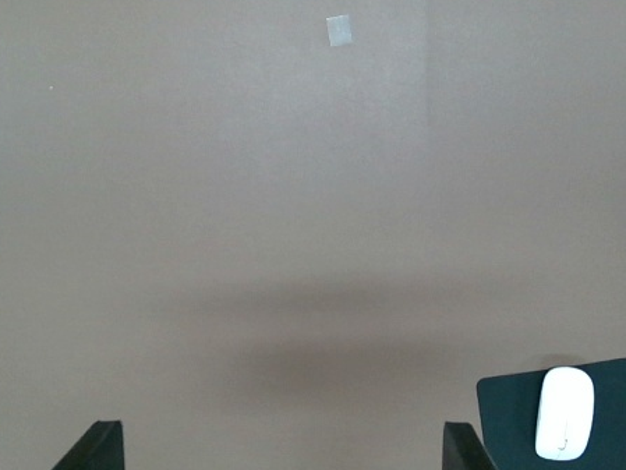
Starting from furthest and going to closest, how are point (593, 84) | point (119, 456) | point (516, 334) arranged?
1. point (516, 334)
2. point (593, 84)
3. point (119, 456)

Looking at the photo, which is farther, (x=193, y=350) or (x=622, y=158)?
(x=193, y=350)

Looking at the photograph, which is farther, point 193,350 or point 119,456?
point 193,350

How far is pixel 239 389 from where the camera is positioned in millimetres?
644

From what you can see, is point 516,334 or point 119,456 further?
point 516,334

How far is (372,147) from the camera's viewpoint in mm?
590

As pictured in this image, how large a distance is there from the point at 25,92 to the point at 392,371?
1.719ft

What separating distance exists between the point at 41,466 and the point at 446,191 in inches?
23.61

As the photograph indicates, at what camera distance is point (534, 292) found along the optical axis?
0.603 m

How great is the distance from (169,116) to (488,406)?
0.492 metres

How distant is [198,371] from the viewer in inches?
25.33

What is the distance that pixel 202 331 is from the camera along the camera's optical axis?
0.635 meters

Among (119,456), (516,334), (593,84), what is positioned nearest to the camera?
(119,456)

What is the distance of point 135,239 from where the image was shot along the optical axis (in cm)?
62.3

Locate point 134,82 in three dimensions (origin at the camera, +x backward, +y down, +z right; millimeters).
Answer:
(-596, -168, -197)

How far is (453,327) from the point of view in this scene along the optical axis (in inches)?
24.20

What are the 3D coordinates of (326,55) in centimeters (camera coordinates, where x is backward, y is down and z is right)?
(-57.8, -19.3, 1.5)

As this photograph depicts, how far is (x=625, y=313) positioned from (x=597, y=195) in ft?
0.451

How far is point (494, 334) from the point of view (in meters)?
0.613

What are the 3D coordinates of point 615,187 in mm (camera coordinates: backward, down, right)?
(-579, -51, 328)

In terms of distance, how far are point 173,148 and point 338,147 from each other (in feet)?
0.602

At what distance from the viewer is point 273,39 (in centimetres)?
57.9

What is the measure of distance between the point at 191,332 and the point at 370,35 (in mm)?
390
